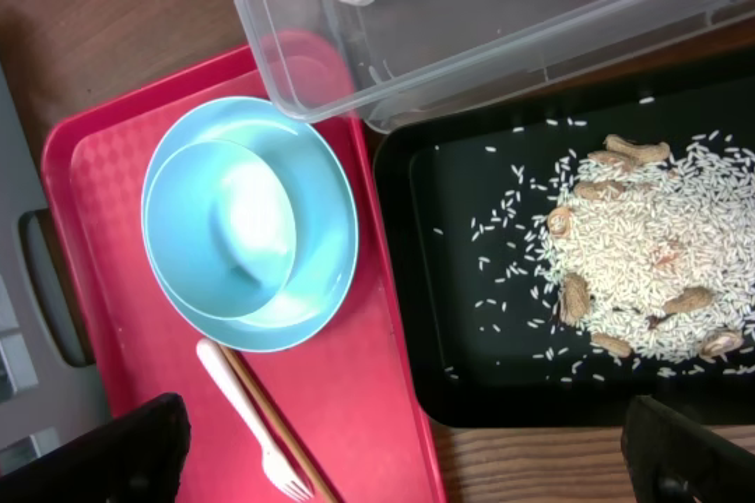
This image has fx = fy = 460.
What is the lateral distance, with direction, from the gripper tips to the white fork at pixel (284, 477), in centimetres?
left: 9.9 centimetres
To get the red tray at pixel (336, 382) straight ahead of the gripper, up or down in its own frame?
down
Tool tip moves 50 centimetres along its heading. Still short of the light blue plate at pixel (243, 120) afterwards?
no
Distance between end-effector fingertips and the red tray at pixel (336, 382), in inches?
approximately 10.4 inches
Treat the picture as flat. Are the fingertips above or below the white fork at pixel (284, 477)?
above
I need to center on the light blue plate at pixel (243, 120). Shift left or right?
left
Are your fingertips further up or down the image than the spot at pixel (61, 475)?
up
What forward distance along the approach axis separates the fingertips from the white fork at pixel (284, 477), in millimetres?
approximately 184 millimetres
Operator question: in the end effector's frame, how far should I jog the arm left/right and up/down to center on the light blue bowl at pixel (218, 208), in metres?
left: 0.145 metres and down: 0.044 metres
